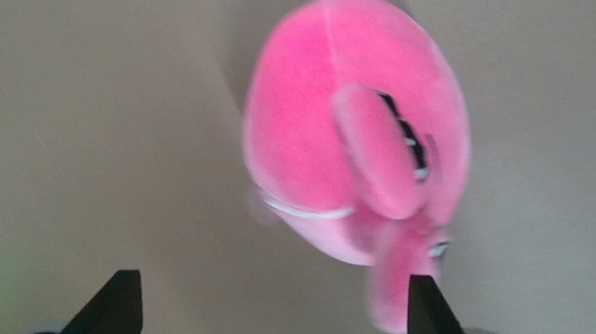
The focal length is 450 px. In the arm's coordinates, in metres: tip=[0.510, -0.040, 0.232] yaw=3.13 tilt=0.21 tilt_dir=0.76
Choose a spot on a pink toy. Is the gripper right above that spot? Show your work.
Pink toy: at (357, 132)
Spot straight below the gripper: (306, 214)
Gap right in the image ≈ 0.028 m
Gap up in the image ≈ 0.054 m
Image right, in the arm's axes = (cos(yaw), sin(yaw)) = (cos(3.13), sin(3.13)) = (-1.000, 0.012)
Image up, in the arm's axes = (-sin(yaw), cos(yaw)) = (-0.012, -1.000)
Move = gap right × image right + gap up × image up = 0.028 × (-1.000, 0.012) + 0.054 × (-0.012, -1.000) = (-0.029, -0.054) m
Goal = tip + move = (0.510, -0.040) + (-0.029, -0.054) = (0.481, -0.094) m
Length of the move = √((-0.029)² + (-0.054)²) = 0.061 m
Lined up (within 0.02 m)? 0.061 ≥ 0.02, so no
